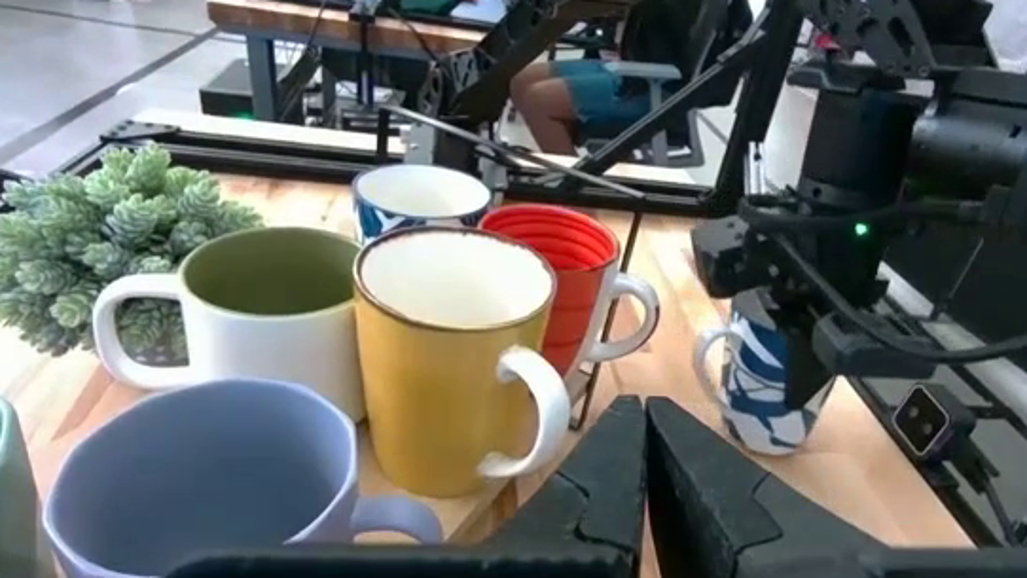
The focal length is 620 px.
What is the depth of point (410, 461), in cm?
31.0
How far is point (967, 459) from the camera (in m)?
0.452
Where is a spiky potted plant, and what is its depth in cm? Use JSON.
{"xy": [93, 228], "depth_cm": 34.6}
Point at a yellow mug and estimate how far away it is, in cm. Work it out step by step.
Pixel: (457, 285)
Opposite edges: (446, 228), (477, 488)
Size in the image = √((477 - 446)² + (488 - 228)²) = 262 px
Real size ≈ 13.7 cm
Distance from the camera = focal length · real size / size in the image = 620 · 13.7 / 262 = 32.4 cm
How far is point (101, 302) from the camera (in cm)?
29.5
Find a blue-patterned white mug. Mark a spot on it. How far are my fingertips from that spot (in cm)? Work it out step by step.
Where the fingertips would meet: at (650, 425), depth ≈ 11.0 cm
Blue-patterned white mug: at (410, 196), depth ≈ 39.0 cm
Ahead = object depth - fingertip depth = 39.0 - 11.0 = 28.0 cm
Right of the fingertips ≈ -12.7 cm
Down from the fingertips ≈ -9.6 cm
Distance = √(ahead² + right² + down²) = √(28.0² + (-12.7)² + (-9.6)²) = 32.2 cm
